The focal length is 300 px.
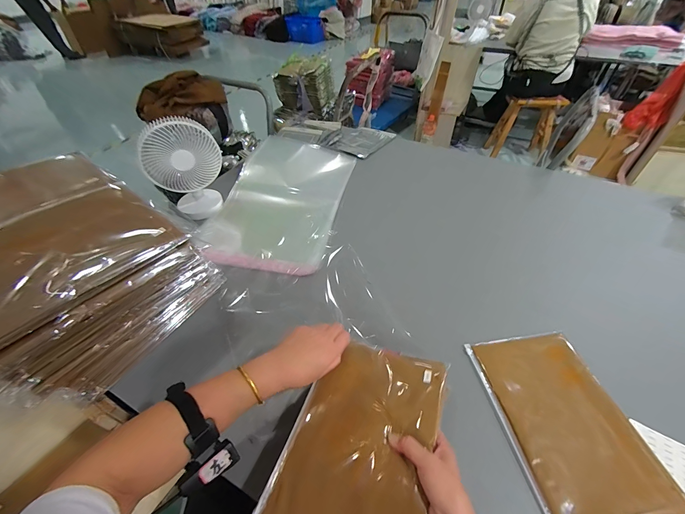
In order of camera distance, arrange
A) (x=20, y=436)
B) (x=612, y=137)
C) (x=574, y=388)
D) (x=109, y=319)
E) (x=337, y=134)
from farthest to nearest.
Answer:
(x=612, y=137), (x=337, y=134), (x=20, y=436), (x=574, y=388), (x=109, y=319)

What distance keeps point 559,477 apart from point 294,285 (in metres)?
0.554

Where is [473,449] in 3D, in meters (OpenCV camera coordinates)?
(0.241, 0.354, 0.557)

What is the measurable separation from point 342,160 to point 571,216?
75.4 cm

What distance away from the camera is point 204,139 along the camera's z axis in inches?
29.80

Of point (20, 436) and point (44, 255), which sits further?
point (20, 436)

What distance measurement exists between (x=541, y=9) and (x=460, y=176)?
1501 mm

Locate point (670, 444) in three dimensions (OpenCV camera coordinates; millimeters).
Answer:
(505, 289, 465)

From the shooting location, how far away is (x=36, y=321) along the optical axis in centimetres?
36.9

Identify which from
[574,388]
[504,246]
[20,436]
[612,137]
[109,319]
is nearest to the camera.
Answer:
[109,319]

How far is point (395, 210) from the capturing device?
1046mm

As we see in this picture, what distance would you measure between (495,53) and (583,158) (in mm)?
982

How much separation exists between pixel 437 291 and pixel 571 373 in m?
0.538

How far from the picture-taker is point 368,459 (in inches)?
15.65

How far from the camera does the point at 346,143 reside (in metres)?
1.196

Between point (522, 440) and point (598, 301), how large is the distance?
1.838ft

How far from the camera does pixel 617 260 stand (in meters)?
0.825

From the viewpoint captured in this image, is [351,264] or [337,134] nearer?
[351,264]

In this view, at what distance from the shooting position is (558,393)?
1.695ft

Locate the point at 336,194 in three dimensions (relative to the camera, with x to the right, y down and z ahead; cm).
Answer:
(-1.8, -19.5, 94.9)

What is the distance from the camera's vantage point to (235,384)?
404 mm

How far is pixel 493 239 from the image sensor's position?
102.8cm

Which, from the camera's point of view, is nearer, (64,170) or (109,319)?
(109,319)
